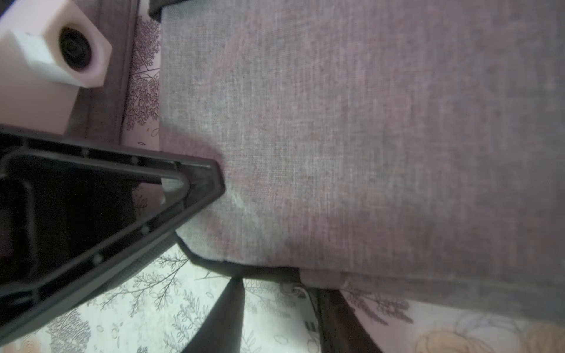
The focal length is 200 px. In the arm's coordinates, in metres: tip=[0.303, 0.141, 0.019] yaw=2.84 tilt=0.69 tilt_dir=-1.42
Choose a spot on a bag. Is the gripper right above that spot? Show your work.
Bag: at (367, 137)
Going straight down, the gripper lands at: (287, 281)
Gap right in the image ≈ 0.039 m
Gap up in the image ≈ 0.060 m
Image right, in the arm's axes = (cos(yaw), sin(yaw)) = (cos(2.84), sin(2.84)) = (-0.955, 0.297)
Image up, in the arm's axes = (-sin(yaw), cos(yaw)) = (-0.297, -0.955)
Move = gap right · image right + gap up · image up = 0.039 · (-0.955, 0.297) + 0.060 · (-0.297, -0.955) = (-0.055, -0.046) m
Target = tip + move = (0.303, 0.141) + (-0.055, -0.046) = (0.248, 0.095) m
Distance to move = √((-0.055)² + (-0.046)²) = 0.072 m
Lined up (within 0.02 m)? 0.072 ≥ 0.02, so no
